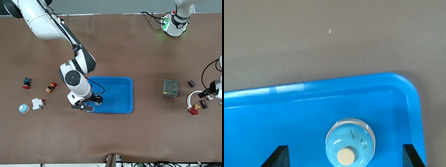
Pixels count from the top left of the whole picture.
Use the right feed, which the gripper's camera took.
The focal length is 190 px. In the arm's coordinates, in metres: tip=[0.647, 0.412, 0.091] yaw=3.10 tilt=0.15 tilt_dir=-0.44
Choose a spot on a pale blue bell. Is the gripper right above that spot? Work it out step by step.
Pale blue bell: at (350, 145)
Spot straight below the gripper: (357, 123)
Offset right in the picture ≈ -0.005 m
Offset up in the picture ≈ -0.020 m
Picture right, in the arm's axes = (cos(yaw), sin(yaw)) = (cos(3.10), sin(3.10)) = (-0.999, 0.042)
Picture up, in the arm's axes = (-sin(yaw), cos(yaw)) = (-0.042, -0.999)
Move = offset right × picture right + offset up × picture up = -0.005 × (-0.999, 0.042) + (-0.020) × (-0.042, -0.999) = (0.006, 0.020) m
Target = tip + move = (0.647, 0.412) + (0.006, 0.020) = (0.653, 0.432) m
Distance to move = √(0.006² + 0.020²) = 0.021 m
Lined up (within 0.02 m)? 0.021 ≥ 0.02, so no
